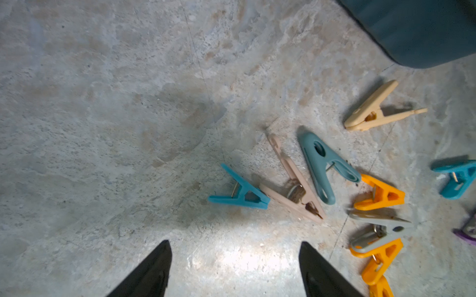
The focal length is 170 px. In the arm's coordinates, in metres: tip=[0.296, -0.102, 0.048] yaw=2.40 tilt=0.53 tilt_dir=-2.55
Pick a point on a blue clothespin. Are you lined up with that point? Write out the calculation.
Blue clothespin: pixel (247, 191)
Where the gripper would land: (228, 219)
Offset right in the picture ≈ 0.013 m
Offset up in the picture ≈ 0.023 m
Picture right, in the arm's axes = (cos(yaw), sin(yaw)) = (cos(2.40), sin(2.40)) = (-0.737, 0.675)
Picture up, in the arm's axes = (-sin(yaw), cos(yaw)) = (-0.675, -0.737)
Move = offset right × picture right + offset up × picture up = 0.013 × (-0.737, 0.675) + 0.023 × (-0.675, -0.737) = (-0.025, -0.008) m
Goal = tip + move = (0.296, -0.102) + (-0.025, -0.008) = (0.271, -0.110) m
Length of the move = √((-0.025)² + (-0.008)²) = 0.026 m
Lined up (within 0.02 m)? 0.026 ≥ 0.02, so no
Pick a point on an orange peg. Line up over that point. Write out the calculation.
Orange peg: pixel (389, 196)
Where the gripper would land: (228, 219)
Offset right in the picture ≈ 0.150 m
Offset up in the picture ≈ 0.013 m
Picture right, in the arm's axes = (cos(yaw), sin(yaw)) = (cos(2.40), sin(2.40)) = (-0.737, 0.675)
Picture up, in the arm's axes = (-sin(yaw), cos(yaw)) = (-0.675, -0.737)
Move = offset right × picture right + offset up × picture up = 0.150 × (-0.737, 0.675) + 0.013 × (-0.675, -0.737) = (-0.119, 0.092) m
Goal = tip + move = (0.296, -0.102) + (-0.119, 0.092) = (0.177, -0.010) m
Length of the move = √((-0.119)² + 0.092²) = 0.150 m
Lined up to begin with (within 0.02 m)? 0.150 ≥ 0.02, so no
